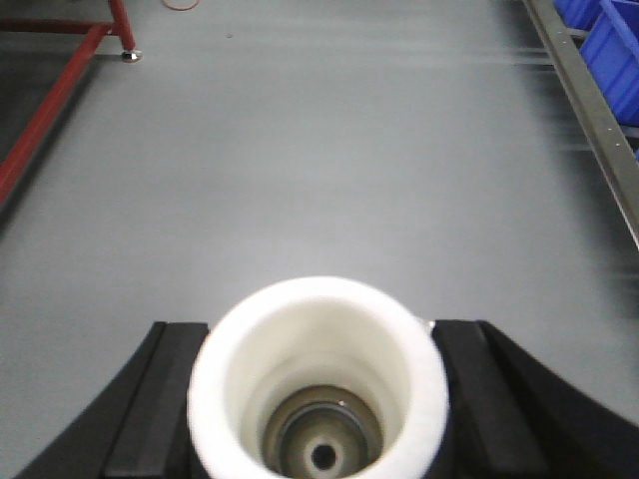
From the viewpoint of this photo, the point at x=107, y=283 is 135.1 cm away.
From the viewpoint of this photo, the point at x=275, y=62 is 206.2 cm away.
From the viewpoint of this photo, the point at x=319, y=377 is 11.8 cm away.
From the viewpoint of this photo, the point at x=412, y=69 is 205.7 cm away.
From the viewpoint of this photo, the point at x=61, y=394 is 120.3 cm away.
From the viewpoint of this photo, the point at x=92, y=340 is 125.8 cm away.
